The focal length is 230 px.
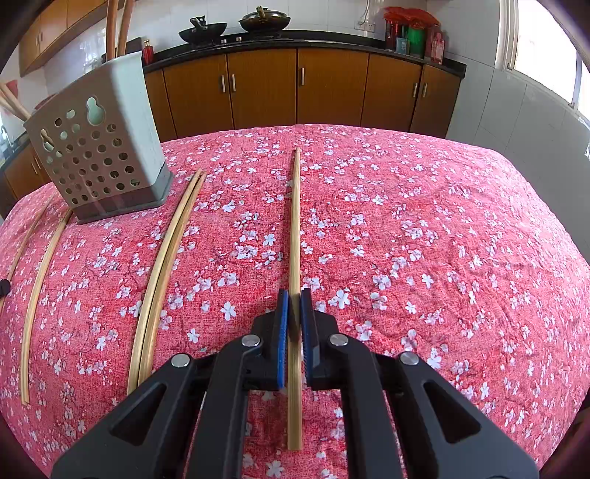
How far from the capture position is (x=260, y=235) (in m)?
0.159

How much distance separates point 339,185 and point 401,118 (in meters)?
1.430

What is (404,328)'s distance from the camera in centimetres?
11.2

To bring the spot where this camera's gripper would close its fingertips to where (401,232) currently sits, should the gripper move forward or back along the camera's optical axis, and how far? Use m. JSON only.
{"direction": "forward", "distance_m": 0.033}

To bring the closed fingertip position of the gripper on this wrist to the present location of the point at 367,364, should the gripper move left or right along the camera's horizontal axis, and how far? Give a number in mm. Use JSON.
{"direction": "right", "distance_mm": 21}

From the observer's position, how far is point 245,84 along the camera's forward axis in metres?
1.005

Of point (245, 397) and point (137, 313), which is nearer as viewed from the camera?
point (245, 397)

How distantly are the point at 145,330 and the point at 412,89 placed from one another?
1.610 m

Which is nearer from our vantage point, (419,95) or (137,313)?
(137,313)

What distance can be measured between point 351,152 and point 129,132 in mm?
227

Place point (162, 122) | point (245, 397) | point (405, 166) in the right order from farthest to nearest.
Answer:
1. point (162, 122)
2. point (405, 166)
3. point (245, 397)

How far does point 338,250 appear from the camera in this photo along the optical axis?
0.151m

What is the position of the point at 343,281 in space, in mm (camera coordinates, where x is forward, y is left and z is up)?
(135, -30, -25)

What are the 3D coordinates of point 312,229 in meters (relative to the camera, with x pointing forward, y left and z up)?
(0.164, -0.013, 0.007)

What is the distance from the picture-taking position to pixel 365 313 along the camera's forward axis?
0.120 m

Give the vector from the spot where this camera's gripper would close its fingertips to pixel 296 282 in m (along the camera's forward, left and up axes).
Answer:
(0.001, 0.000, 0.012)

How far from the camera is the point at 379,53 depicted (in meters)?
0.893

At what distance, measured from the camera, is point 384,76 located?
39.73 inches

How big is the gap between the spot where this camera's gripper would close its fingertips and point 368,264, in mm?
53

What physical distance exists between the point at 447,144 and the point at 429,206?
229 millimetres

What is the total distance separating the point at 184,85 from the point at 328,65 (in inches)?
31.29

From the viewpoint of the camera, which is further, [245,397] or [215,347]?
[215,347]

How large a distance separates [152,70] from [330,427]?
58.50 inches

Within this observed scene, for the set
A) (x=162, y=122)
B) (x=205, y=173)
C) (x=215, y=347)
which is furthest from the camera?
(x=162, y=122)

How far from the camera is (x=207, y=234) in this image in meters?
0.159

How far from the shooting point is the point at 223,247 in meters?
0.151

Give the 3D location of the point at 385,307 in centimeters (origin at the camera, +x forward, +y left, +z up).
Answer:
(12.1, -5.3, -4.0)
